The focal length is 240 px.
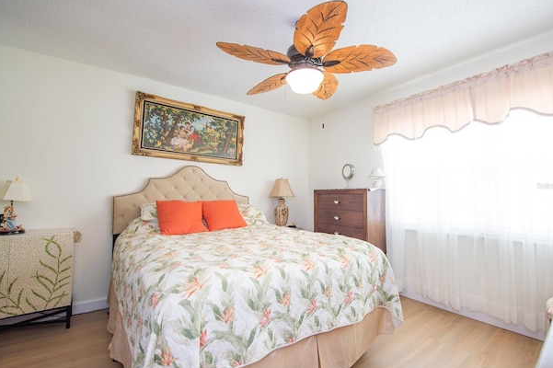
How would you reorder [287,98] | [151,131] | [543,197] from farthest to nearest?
[287,98]
[151,131]
[543,197]

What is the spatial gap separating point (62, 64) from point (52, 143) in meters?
0.80

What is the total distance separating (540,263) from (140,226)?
3.46 metres

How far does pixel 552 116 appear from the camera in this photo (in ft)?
6.11

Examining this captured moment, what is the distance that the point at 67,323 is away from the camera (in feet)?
6.81

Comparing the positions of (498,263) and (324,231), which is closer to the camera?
(498,263)

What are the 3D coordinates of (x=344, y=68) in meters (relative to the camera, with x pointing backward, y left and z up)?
(-1.75, -0.49, 0.84)

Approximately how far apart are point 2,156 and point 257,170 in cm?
264

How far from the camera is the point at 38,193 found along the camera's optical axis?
2247 mm

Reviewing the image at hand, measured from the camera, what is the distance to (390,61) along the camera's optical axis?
159cm

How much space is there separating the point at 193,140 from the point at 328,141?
2.08 m

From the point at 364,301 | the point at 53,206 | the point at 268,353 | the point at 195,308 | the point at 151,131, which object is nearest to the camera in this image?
the point at 195,308

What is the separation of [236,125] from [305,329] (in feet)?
9.09

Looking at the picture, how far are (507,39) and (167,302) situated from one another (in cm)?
311

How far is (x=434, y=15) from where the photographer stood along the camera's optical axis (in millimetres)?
1749

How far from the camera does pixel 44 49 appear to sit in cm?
223

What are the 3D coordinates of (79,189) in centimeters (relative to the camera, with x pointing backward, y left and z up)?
(-241, 200, -6)

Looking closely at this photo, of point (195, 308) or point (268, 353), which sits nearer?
point (195, 308)

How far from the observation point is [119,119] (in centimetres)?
264

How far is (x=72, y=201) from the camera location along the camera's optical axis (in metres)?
2.37

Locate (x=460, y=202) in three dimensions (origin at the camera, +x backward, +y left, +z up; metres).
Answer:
(-2.38, -1.83, -0.19)

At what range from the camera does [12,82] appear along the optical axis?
220 centimetres
